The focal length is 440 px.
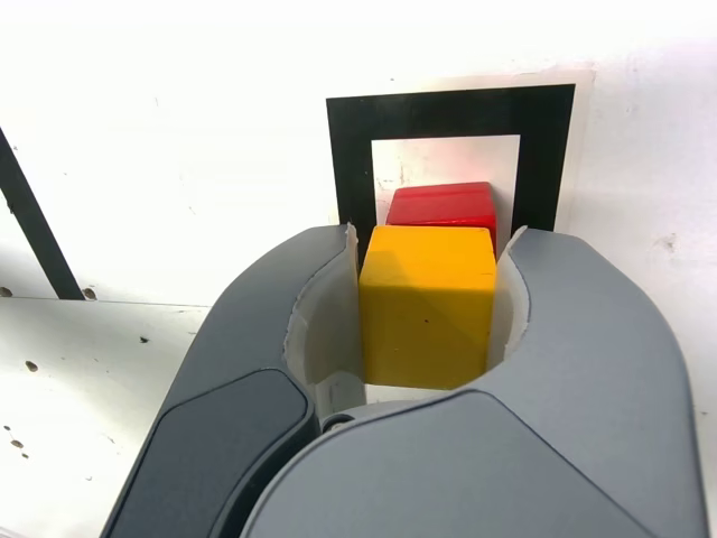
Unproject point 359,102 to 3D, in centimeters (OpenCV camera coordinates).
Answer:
(0.2, -6.9, 18.1)

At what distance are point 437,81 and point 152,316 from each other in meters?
0.210

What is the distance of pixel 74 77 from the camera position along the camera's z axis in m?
0.199

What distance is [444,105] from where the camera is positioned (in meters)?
0.176

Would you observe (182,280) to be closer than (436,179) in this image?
No

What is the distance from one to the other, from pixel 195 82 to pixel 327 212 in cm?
8.1

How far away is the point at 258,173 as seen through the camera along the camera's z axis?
0.675 feet

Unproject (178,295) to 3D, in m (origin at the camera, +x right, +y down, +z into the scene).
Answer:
(-0.103, 0.015, 0.254)

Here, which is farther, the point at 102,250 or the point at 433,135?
the point at 102,250

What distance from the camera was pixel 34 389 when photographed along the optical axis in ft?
1.086

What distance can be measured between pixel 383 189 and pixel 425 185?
19mm

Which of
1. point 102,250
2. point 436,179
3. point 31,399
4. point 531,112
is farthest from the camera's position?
point 31,399

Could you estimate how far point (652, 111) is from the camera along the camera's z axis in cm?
16.4

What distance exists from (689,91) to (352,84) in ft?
0.411

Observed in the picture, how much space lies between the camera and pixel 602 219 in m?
0.187

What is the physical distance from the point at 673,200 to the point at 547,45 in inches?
3.28

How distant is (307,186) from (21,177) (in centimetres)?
15.9

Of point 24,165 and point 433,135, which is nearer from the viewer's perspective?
point 433,135

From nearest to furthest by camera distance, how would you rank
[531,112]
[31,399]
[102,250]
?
[531,112] → [102,250] → [31,399]

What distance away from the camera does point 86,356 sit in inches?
11.79

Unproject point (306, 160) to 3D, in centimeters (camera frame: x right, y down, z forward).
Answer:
(-2.2, -4.9, 19.8)

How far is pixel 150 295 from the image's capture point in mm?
258

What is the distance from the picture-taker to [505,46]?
0.530ft
